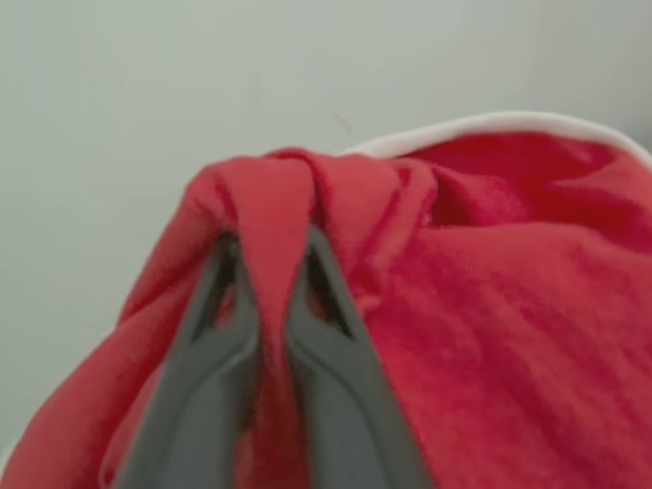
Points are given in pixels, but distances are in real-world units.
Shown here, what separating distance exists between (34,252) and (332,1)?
362mm

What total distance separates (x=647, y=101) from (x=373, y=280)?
1.113 metres

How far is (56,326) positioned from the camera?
0.563 metres

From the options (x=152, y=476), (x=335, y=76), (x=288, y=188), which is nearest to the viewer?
(x=152, y=476)

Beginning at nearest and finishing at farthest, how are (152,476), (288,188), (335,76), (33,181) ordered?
(152,476)
(288,188)
(33,181)
(335,76)

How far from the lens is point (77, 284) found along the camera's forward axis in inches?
21.98

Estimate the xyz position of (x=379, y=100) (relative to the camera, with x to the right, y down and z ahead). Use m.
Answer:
(0.058, -0.159, 0.699)

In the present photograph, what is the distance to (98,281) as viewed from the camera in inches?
22.49

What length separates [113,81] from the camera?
0.501m

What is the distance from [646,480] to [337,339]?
52 millimetres

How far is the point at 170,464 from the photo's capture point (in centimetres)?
6.3

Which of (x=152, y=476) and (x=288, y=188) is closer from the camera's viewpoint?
(x=152, y=476)

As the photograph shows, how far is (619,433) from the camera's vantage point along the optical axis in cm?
9.9

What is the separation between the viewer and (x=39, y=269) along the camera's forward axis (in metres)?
0.529

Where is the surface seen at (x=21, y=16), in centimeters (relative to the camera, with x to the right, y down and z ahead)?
(-22.3, -16.8, 43.6)

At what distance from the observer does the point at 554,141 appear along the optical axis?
0.136m

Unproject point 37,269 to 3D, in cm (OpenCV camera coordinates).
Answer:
(-24.7, 2.2, 52.7)

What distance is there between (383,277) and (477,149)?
0.047 metres

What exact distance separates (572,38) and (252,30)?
0.509 metres

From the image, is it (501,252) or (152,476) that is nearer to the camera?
(152,476)

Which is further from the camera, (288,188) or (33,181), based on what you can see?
(33,181)

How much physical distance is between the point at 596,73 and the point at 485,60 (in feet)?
0.824

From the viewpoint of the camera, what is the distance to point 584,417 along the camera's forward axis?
0.324ft
